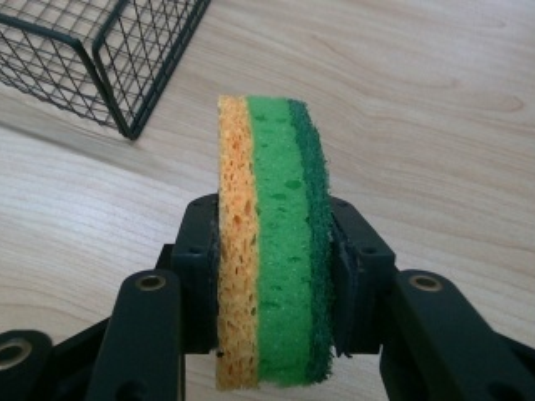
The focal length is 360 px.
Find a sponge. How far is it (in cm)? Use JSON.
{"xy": [275, 291], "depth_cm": 7.9}
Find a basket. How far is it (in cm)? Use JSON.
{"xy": [86, 54], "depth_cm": 14.2}
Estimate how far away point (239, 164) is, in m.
0.09
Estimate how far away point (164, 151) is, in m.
0.21
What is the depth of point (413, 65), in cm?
23.6
